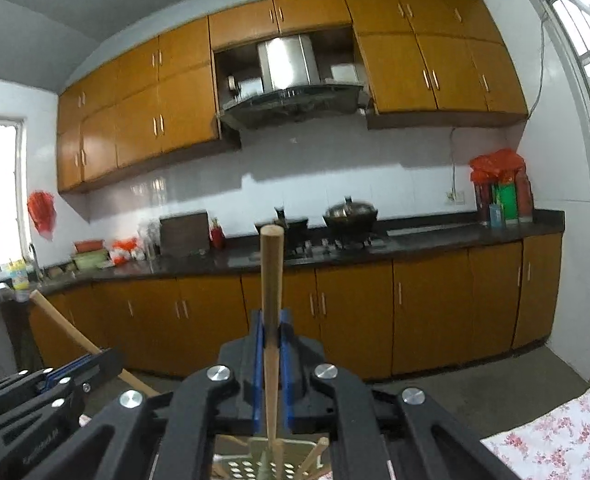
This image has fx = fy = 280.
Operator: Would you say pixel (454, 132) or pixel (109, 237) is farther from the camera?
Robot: pixel (109, 237)
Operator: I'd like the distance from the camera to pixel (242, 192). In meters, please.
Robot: 1.96 m
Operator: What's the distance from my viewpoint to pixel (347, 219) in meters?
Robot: 1.50 m
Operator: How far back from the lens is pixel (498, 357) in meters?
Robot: 1.30 m
